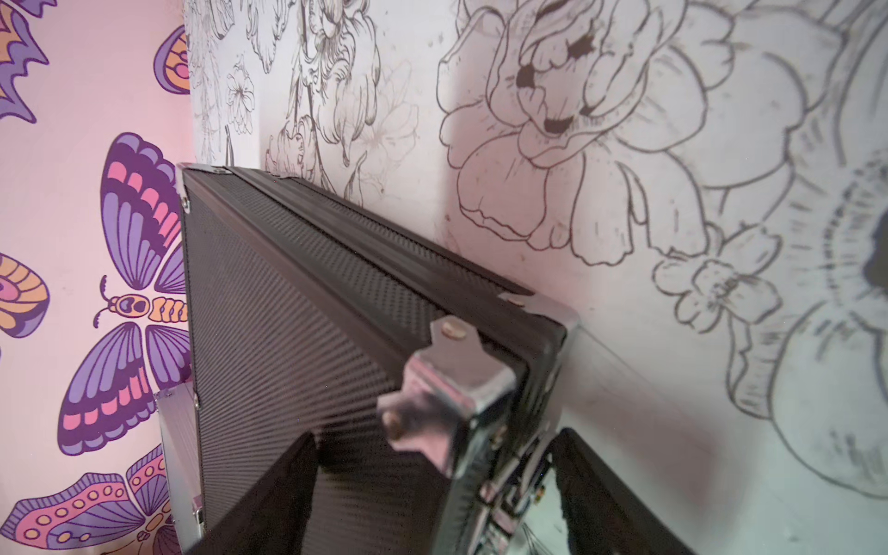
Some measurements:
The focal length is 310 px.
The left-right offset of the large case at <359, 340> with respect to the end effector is 2.0 centimeters left.
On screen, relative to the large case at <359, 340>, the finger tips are lower.
